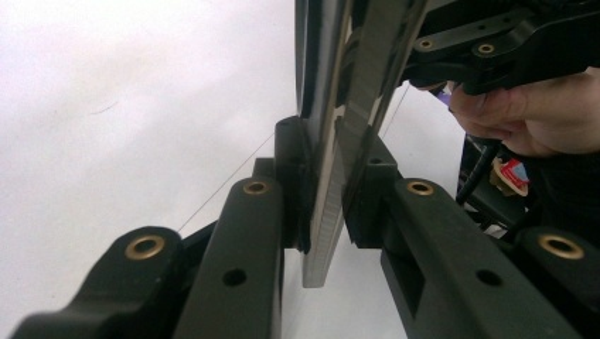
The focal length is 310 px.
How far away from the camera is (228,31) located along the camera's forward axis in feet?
1.09

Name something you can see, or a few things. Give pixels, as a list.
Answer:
- case [333, 106]

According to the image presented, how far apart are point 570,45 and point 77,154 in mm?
259

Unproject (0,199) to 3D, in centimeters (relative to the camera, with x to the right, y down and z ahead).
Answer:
(-15.9, 1.6, 16.2)

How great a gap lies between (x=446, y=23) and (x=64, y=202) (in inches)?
9.03

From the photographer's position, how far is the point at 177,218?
0.648 ft

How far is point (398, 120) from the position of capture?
1.261ft

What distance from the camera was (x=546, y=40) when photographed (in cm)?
11.8

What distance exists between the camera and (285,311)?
195mm

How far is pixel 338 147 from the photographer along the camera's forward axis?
0.246ft

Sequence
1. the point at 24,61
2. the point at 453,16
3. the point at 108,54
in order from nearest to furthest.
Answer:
the point at 453,16
the point at 24,61
the point at 108,54

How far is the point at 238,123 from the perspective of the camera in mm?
265

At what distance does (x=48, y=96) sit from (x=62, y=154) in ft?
0.16

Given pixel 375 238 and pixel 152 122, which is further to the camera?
pixel 152 122

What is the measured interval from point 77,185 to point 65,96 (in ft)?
0.23

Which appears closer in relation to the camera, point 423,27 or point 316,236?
point 316,236

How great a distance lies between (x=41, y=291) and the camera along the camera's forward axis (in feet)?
0.49

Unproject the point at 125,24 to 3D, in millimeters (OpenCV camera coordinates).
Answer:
(-156, -130, 271)
